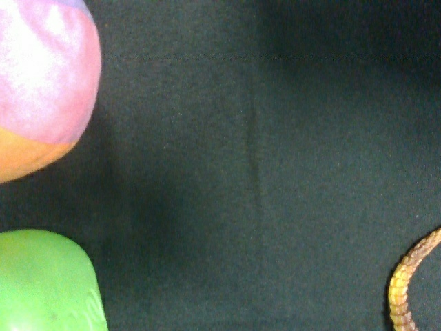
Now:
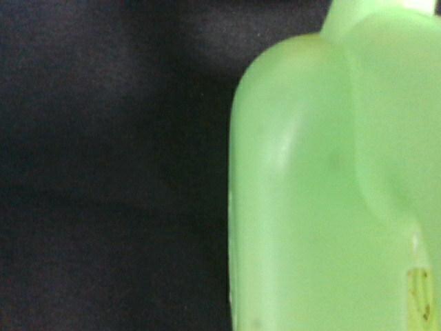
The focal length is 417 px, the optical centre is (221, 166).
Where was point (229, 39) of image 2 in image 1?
out of view
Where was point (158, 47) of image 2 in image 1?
out of view
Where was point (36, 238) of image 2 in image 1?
out of view
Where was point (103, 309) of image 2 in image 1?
out of view
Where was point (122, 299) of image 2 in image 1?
out of view
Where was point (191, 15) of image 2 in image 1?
out of view
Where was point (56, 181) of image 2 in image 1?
out of view
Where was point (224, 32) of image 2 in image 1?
out of view
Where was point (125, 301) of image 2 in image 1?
out of view
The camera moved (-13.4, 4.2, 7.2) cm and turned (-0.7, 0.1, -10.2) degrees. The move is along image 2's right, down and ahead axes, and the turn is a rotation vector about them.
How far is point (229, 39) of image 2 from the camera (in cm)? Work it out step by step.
Same point in image 1: out of view, so can't triangulate
Depth by eye ≈ 15.6 cm
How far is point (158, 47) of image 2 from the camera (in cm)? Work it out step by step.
Same point in image 1: out of view, so can't triangulate
Depth by eye ≈ 15.7 cm
